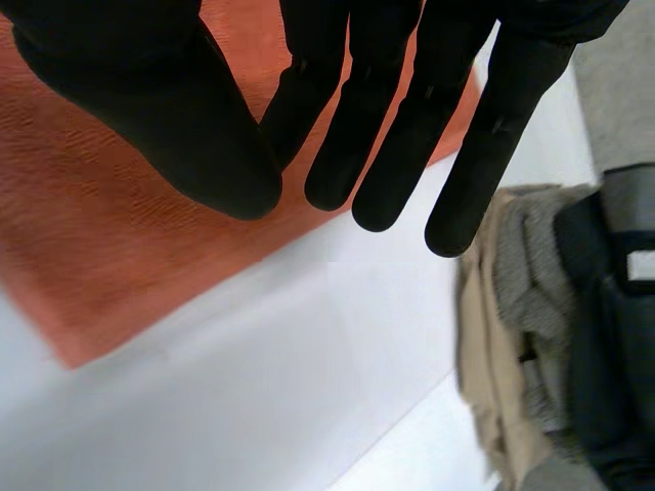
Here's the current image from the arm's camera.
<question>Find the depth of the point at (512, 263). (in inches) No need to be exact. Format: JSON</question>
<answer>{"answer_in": 12}</answer>
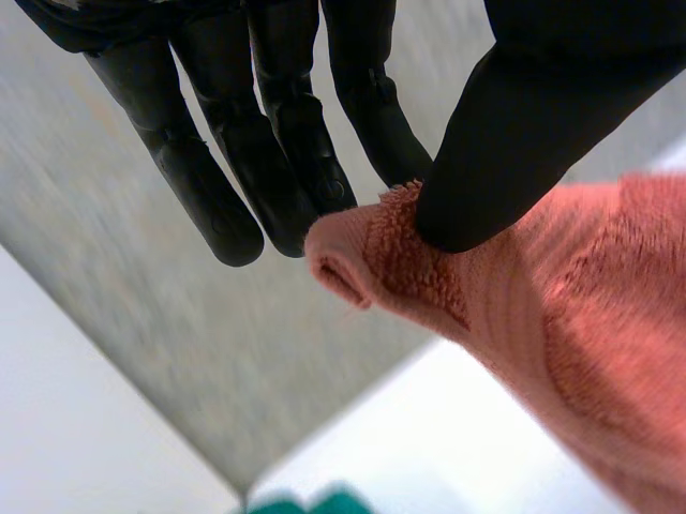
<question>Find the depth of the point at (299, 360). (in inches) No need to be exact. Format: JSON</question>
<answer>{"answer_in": 27}</answer>
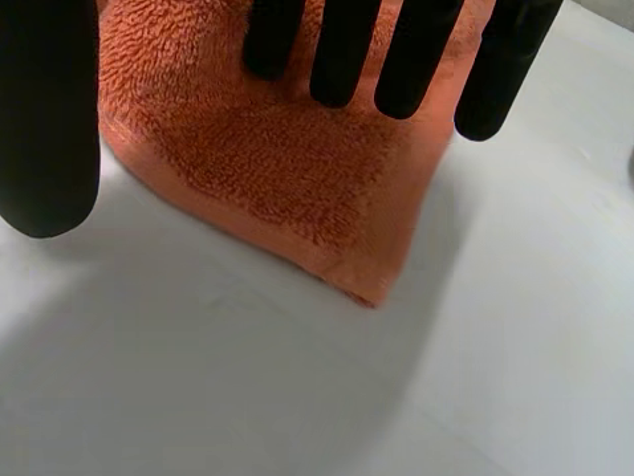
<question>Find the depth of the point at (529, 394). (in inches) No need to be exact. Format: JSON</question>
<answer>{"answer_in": 5}</answer>
